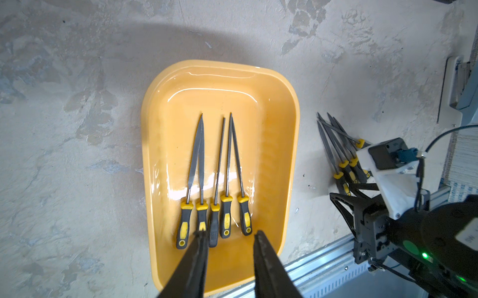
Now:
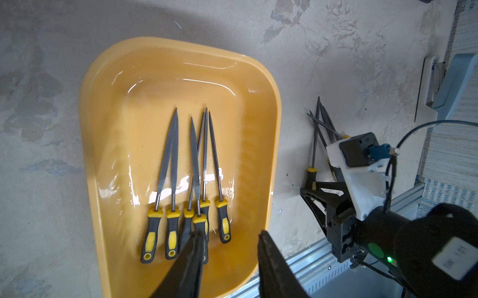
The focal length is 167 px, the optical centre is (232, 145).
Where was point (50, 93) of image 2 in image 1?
[109, 106]
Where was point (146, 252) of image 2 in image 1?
[181, 239]
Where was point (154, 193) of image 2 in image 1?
[185, 188]
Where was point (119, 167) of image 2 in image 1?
[159, 165]
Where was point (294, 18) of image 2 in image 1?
[310, 30]
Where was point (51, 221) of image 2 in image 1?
[106, 210]
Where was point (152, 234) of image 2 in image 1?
[185, 223]
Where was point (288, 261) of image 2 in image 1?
[303, 259]
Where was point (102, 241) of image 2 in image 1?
[152, 225]
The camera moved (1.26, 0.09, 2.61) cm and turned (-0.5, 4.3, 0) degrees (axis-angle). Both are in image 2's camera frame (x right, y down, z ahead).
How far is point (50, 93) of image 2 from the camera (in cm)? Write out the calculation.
In image 1: (109, 106)
Lens distortion: small
Without the rotation = (109, 106) rotated by (0.5, -4.3, 0) degrees = (88, 102)
Shift in x = 88 − 50 = 38 px
Pixels from centre = 88 − 232 = -144 px
Depth = (focal length × move right − pixels from centre × move ahead) / shift = (167 × 1.26 − (-144) × 2.61) / 38 = (210.42 − (-375.84)) / 38 = 586.26 / 38 = 15.4 cm
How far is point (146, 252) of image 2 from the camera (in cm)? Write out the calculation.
In image 1: (181, 239)
Lens distortion: small, but non-square pixels can throw off triangulation
Estimated depth ≈ 19.9 cm
